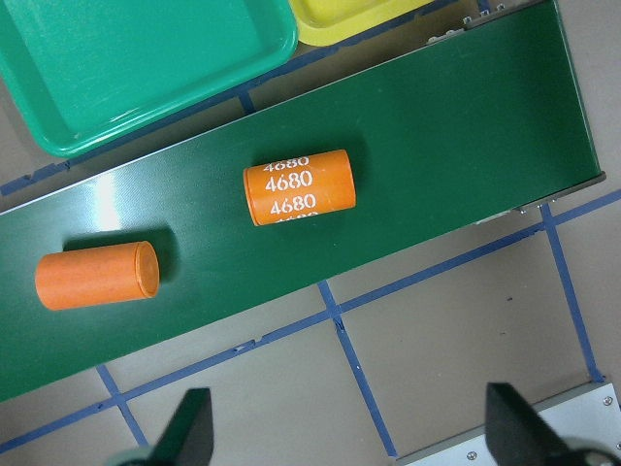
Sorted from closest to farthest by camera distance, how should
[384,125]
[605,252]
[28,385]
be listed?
[384,125], [28,385], [605,252]

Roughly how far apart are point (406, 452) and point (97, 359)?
340 millimetres

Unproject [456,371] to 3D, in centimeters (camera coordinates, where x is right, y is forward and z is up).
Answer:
(15.2, 48.4, -15.3)

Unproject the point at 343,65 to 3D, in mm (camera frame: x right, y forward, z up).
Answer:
(25, 419, 154)

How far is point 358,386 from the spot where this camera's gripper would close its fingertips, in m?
0.342

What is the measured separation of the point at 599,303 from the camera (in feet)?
1.565

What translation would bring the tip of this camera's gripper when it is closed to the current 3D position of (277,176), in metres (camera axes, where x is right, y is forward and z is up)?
(-0.040, 0.181, 0.101)

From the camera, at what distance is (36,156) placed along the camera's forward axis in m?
0.424

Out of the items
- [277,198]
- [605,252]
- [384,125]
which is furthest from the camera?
[605,252]

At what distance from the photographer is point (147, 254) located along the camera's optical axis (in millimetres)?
362

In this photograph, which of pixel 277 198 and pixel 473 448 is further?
pixel 473 448

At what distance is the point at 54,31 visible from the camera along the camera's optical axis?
400mm

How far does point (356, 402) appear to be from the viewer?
1.593 feet

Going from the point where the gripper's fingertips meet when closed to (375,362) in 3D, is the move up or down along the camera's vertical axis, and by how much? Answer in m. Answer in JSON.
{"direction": "down", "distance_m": 0.081}

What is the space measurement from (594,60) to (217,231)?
1.273 feet

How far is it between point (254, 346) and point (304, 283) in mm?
125

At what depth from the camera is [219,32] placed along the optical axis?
40.4 cm

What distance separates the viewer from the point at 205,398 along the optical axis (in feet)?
0.452

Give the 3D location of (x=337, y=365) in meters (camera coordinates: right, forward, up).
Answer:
(0.022, 0.476, -0.144)

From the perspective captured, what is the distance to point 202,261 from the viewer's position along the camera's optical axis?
0.378m

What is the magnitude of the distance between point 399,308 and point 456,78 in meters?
0.231

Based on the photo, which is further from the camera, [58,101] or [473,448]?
[473,448]

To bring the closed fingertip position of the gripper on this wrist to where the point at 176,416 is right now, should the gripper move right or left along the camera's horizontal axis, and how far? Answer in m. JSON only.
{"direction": "left", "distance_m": 0.050}

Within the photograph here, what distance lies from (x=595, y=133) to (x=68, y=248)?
49.9 centimetres

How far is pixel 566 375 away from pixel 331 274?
30.9 cm

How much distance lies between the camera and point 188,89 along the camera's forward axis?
1.308ft

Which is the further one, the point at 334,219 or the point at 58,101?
the point at 58,101
